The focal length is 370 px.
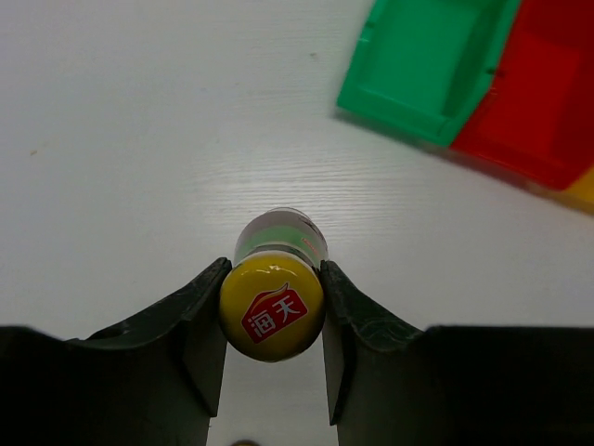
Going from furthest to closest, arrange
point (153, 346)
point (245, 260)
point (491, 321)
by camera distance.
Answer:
point (491, 321), point (245, 260), point (153, 346)

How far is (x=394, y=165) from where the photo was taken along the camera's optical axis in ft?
1.261

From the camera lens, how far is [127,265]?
1.226ft

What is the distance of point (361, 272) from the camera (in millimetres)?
375

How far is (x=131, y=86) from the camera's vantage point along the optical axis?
1.277 ft

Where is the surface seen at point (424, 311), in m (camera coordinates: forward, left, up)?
(0.372, -0.138, -0.087)

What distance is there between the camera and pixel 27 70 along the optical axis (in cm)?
39.0

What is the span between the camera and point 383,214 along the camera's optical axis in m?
0.380

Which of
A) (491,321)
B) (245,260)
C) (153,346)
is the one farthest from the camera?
(491,321)

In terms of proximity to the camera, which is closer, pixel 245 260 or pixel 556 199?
pixel 245 260

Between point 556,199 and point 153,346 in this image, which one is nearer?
point 153,346

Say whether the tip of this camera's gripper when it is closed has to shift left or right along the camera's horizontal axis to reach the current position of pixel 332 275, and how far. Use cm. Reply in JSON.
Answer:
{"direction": "right", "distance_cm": 1.9}

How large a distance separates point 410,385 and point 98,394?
0.042 meters

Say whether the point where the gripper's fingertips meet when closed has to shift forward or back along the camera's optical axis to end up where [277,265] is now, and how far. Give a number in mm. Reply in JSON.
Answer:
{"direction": "back", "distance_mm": 42}

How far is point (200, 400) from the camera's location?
92mm

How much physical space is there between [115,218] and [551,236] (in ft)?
1.500

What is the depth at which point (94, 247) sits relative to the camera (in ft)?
1.230

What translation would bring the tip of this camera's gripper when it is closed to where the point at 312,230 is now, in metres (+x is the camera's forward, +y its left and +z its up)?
(0.017, -0.016, 0.015)

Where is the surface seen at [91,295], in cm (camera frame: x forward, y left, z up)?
(37.1, 20.4, -7.1)

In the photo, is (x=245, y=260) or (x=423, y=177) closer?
(x=245, y=260)

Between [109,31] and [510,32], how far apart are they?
1.310ft

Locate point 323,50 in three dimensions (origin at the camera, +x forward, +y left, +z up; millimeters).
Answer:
(394, -36, 191)

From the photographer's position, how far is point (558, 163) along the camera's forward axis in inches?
13.38

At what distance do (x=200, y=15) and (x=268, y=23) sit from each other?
75 mm

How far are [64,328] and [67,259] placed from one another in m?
0.070

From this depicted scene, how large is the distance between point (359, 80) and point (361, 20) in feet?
0.338

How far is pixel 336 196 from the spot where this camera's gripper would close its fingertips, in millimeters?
243
